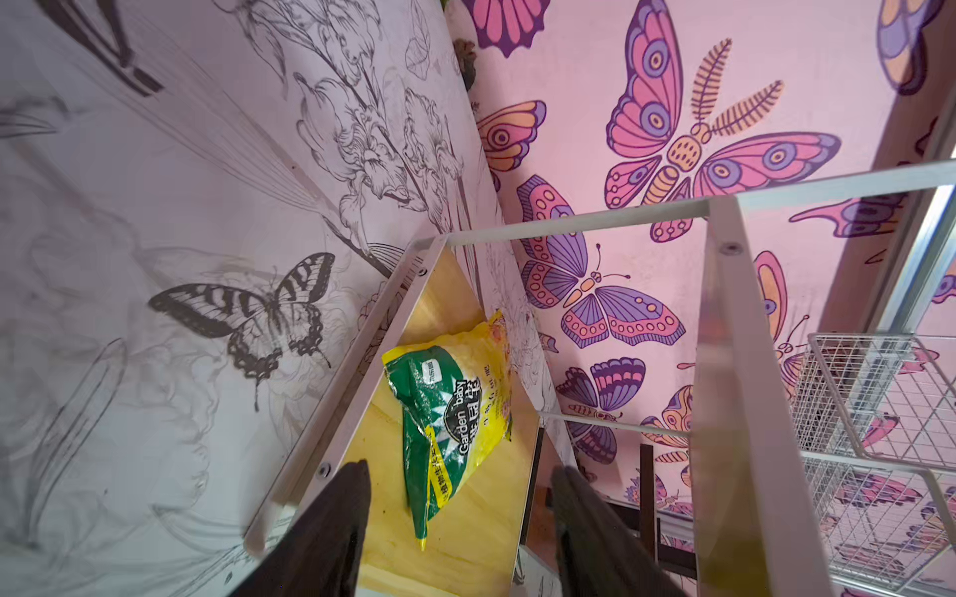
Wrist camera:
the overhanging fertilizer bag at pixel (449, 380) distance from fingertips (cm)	11.5
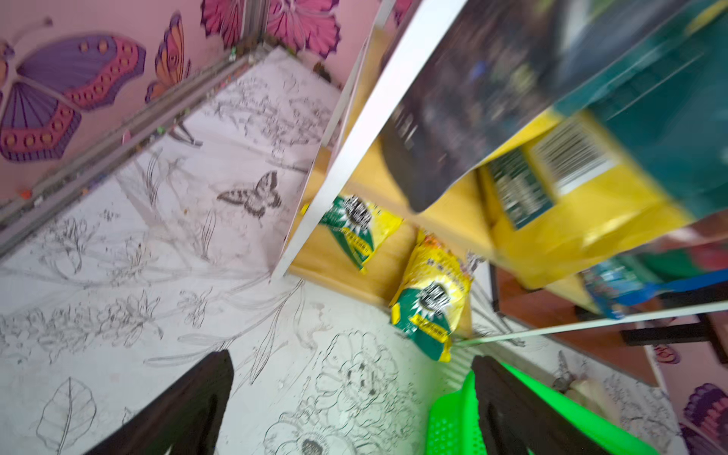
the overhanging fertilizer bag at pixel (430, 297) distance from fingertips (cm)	24.7
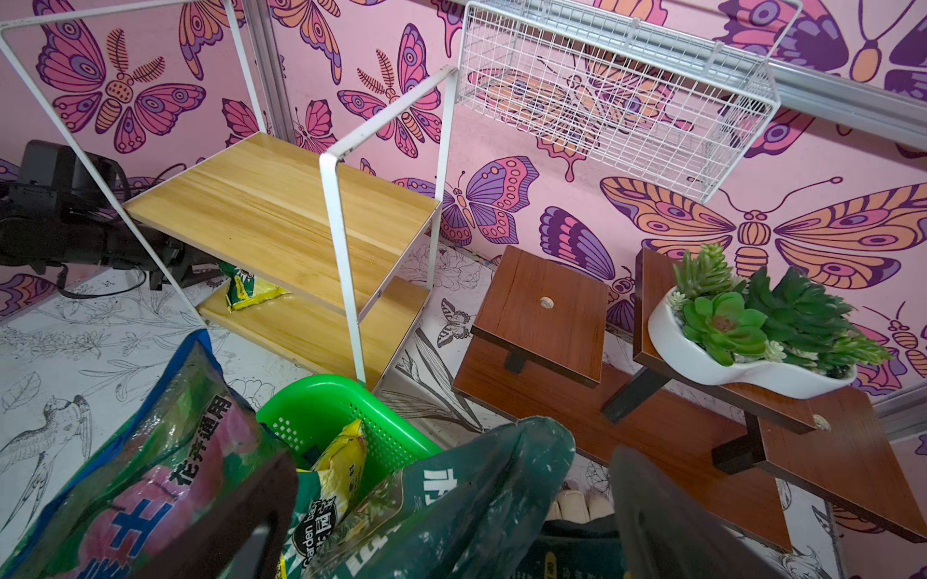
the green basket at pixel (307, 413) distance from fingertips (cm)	34.5
